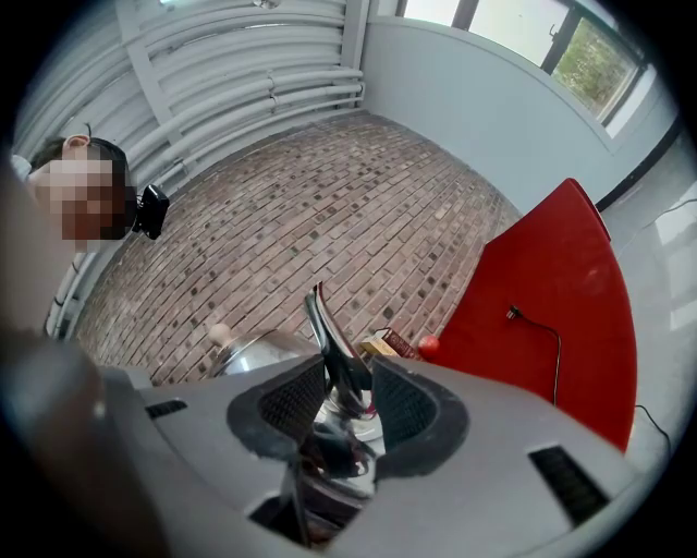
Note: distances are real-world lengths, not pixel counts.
How far are the spot at pixel column 351, row 215 and the spot at pixel column 308, row 401 from each other? No need to be exact. Answer: ~797 mm.
distance camera the spot at pixel column 352, row 392
No need to be exact. Answer: ~103 mm.
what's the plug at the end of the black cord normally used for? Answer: It connects an electrical device to a power outlet.
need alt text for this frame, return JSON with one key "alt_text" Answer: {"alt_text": "Fisheye view from a gripper holding a shiny metal object, with a brick-patterned floor, a red surface with a black cord on it, and a person at the left whose face is pixelated."}
How far does the spot at pixel column 391, row 360 sit from the point seen at column 333, row 350? No need to be exact. Answer: ~39 mm.
What's the range from the camera to the point seen at column 333, row 350? No need to be exact. Answer: ~104 mm.
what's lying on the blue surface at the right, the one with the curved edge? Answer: It's red, not blue; a black cord.
